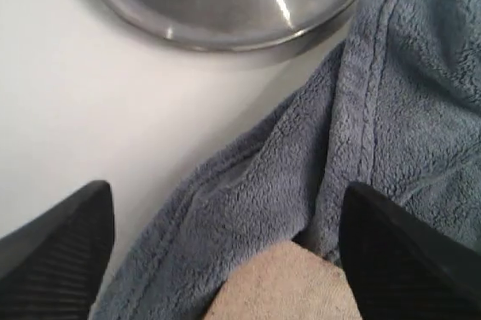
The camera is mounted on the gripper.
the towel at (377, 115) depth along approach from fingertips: 0.117 m
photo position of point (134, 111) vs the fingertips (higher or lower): Higher
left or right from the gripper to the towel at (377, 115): Right
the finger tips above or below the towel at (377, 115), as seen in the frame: Below
